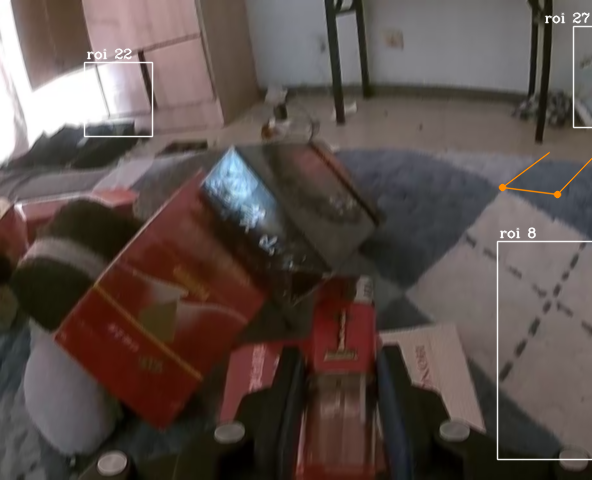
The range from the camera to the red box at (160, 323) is 5.1 inches.
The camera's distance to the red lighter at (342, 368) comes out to 4.6 inches.
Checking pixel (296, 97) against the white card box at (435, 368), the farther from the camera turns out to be pixel (296, 97).
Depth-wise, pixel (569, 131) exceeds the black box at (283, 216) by 40.9 inches.
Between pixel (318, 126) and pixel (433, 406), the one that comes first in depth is pixel (433, 406).
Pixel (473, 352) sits 5.4 inches from the camera.
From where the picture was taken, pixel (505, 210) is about 7.5 inches away.
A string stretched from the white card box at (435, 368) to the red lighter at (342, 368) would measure 1.2 inches.
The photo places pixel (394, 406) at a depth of 3.4 inches.
